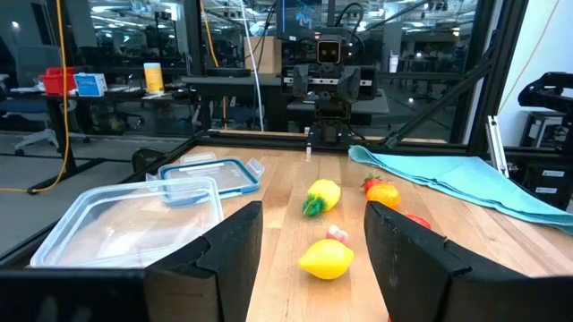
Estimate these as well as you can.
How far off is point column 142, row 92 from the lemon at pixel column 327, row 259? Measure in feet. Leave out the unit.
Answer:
7.1
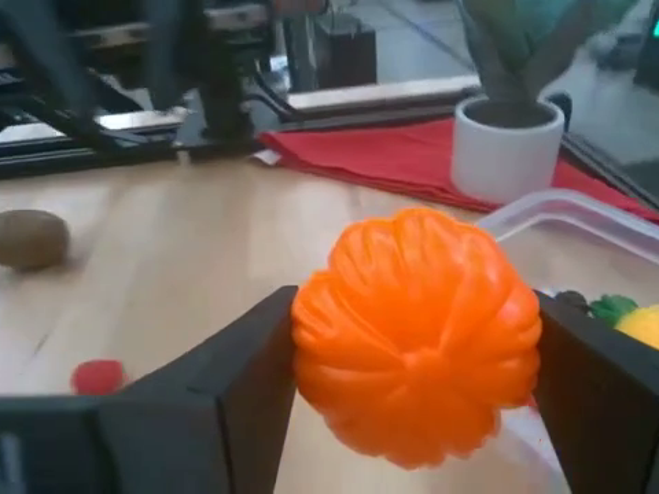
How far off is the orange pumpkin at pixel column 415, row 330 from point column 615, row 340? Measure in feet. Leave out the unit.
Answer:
0.1
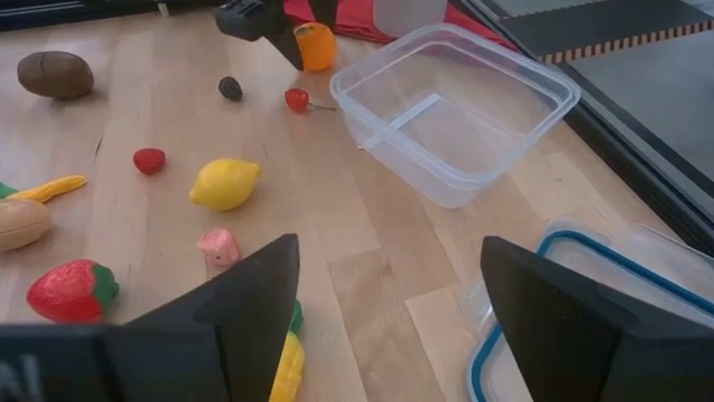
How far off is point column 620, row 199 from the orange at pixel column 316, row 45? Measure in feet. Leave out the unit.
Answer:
1.2
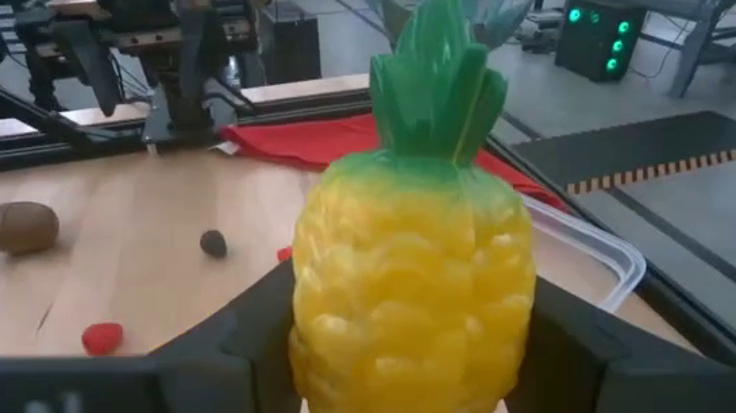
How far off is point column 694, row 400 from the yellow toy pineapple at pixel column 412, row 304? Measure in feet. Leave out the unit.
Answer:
0.1
